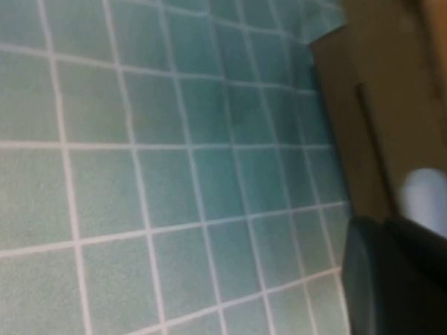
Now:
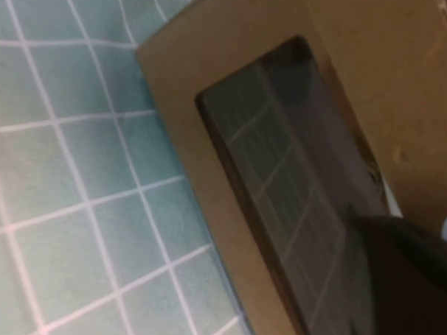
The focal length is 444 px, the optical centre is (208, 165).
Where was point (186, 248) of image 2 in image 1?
[329, 197]
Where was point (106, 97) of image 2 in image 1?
[288, 75]
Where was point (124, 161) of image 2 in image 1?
[295, 123]
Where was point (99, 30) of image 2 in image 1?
[287, 26]
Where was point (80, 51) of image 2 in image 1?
[275, 39]
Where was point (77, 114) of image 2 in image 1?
[271, 83]
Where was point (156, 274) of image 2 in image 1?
[310, 208]
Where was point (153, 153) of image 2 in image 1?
[314, 122]
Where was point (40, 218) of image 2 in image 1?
[249, 146]
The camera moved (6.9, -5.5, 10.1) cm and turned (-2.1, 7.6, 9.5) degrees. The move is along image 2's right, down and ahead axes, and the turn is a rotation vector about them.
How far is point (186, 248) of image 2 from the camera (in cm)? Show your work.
Match in image 1: (329, 197)
Lens distortion: small
Corrected for the turn = (329, 197) rotated by (2.1, -7.6, -9.5) degrees = (270, 165)
Disparity in x = 270 - 186 = 84 px
Pixels from centre = 270 - 208 = 62 px
Depth = (focal length * move right - pixels from centre * move ahead) / disparity = (444 * 6.9 - 62 * 10.1) / 84 = (3063.6 - 626.2) / 84 = 2437.4 / 84 = 29.0 cm
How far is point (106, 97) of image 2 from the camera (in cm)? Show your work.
Match in image 1: (288, 75)
Lens distortion: small
Corrected for the turn = (288, 75) rotated by (2.1, -7.6, -9.5) degrees = (212, 52)
Disparity in x = 212 - 106 = 106 px
Pixels from centre = 212 - 208 = 4 px
Depth = (focal length * move right - pixels from centre * move ahead) / disparity = (444 * 6.9 - 4 * 10.1) / 106 = (3063.6 - 40.4) / 106 = 3023.2 / 106 = 28.5 cm
